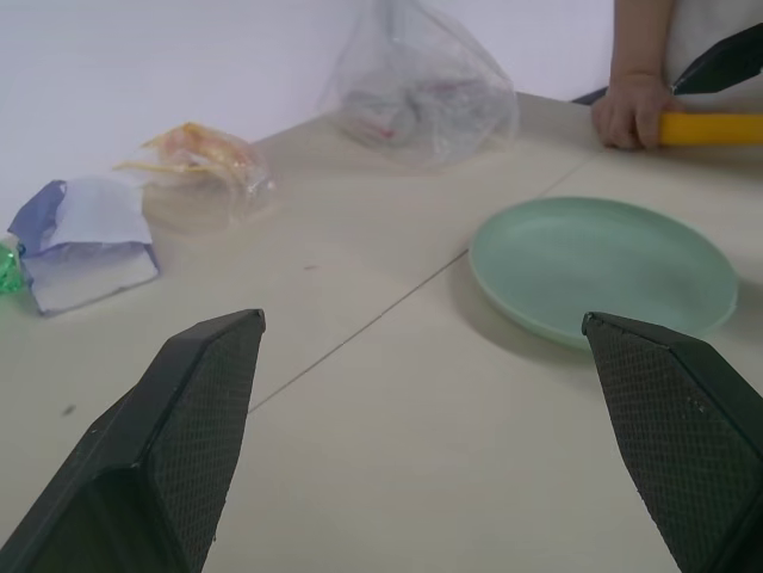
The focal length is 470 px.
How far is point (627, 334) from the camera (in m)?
0.084
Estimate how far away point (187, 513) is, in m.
0.066
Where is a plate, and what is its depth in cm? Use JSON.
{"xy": [603, 257], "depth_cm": 39.2}
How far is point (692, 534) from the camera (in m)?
0.067
